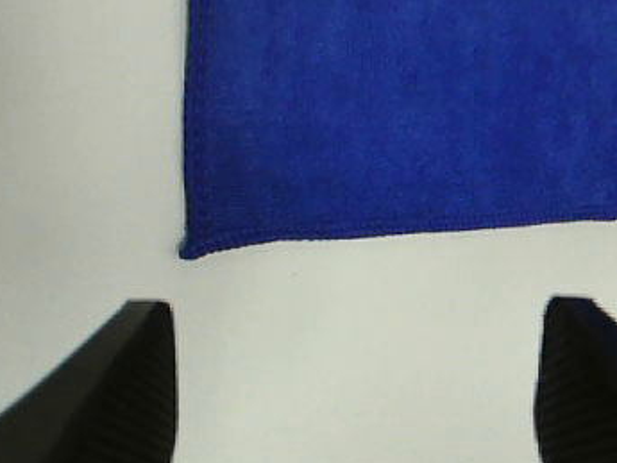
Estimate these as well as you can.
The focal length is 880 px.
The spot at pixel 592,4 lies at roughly 300 millimetres from the camera.
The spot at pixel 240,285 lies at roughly 242 millimetres from the camera.
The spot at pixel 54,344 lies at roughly 217 millimetres from the camera.
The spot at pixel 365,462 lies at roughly 271 millimetres from the camera.
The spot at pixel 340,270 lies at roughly 258 millimetres from the camera.
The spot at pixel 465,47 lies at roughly 271 millimetres from the camera.
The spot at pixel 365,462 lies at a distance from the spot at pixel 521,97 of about 125 millimetres.
